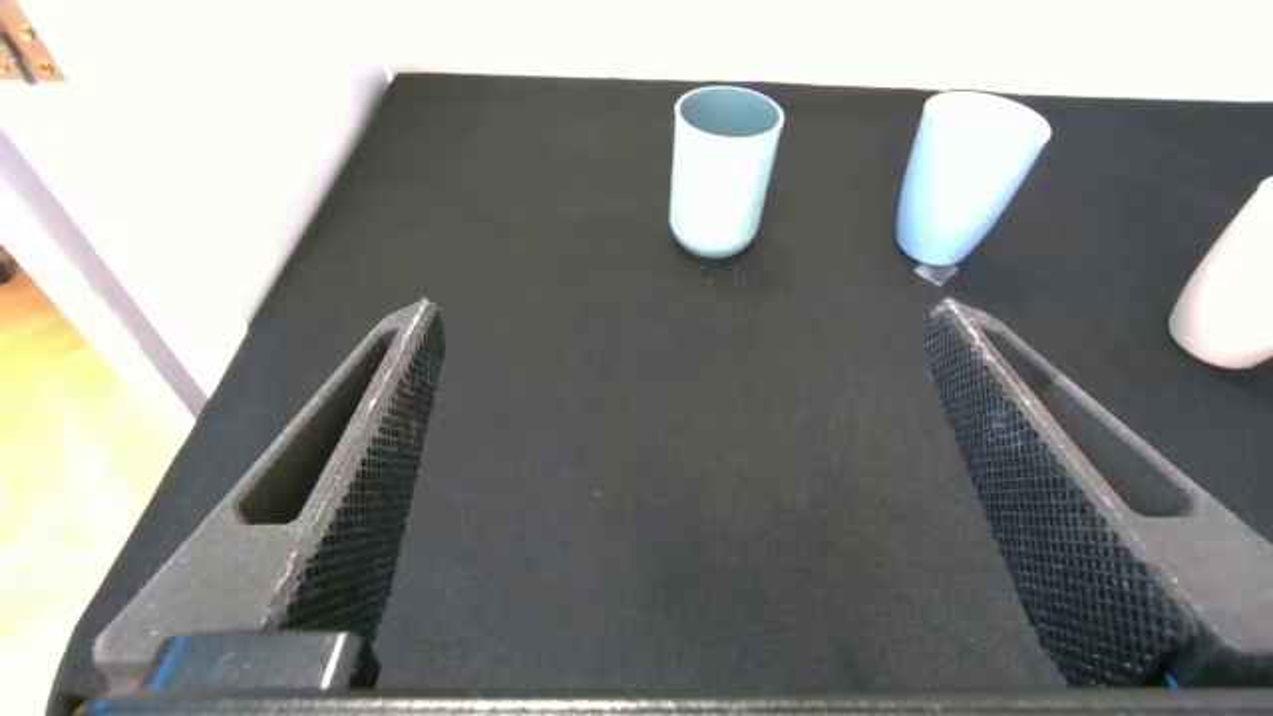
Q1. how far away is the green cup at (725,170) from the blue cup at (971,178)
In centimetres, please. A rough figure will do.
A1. Just about 16 cm.

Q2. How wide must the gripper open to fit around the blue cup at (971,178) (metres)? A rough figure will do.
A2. I'd estimate 0.07 m.

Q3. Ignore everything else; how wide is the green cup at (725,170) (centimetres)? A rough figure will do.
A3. I'd say 7 cm.

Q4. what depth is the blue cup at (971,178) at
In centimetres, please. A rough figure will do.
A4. Close to 41 cm.

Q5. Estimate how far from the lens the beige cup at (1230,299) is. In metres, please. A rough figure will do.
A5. Approximately 0.38 m.

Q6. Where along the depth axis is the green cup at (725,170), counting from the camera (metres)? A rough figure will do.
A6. Looks like 0.41 m.

